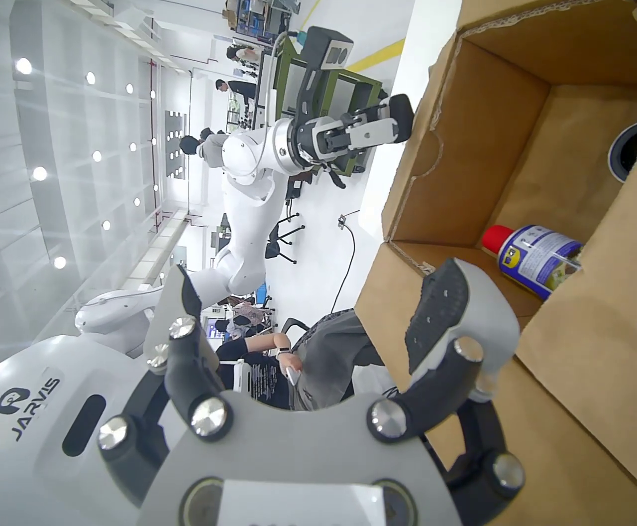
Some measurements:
> Judging from the image, how far is point 80,108 from point 234,348? Use inches. Round it.
206 inches
> Need depth of point 80,108 from the camera. Use inches. Round it.
145 inches
> Next: depth of point 234,348 minus depth of point 363,308. Use inches. Round it.
32 inches
> Not the pixel distance, the real one: how far is point 415,130 from point 188,243? Use inches. Round it.
240 inches
> What's the distance from my viewpoint to point 188,243? Use inches. Round it.
220 inches
> what depth is point 432,119 at
Use inches. Round it.
10 inches
